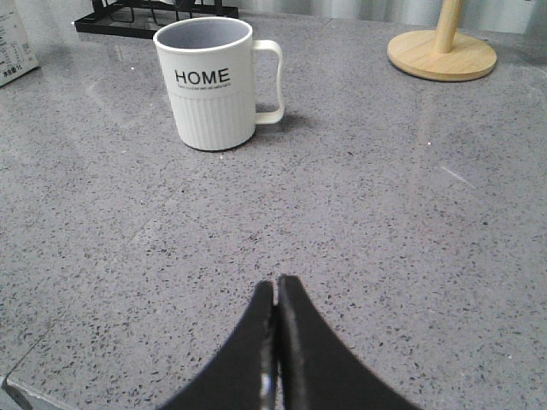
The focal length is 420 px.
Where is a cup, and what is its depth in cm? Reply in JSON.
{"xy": [203, 51], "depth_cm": 31.4}
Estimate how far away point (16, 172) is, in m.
0.373
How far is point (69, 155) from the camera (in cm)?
39.0
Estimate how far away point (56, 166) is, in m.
0.377
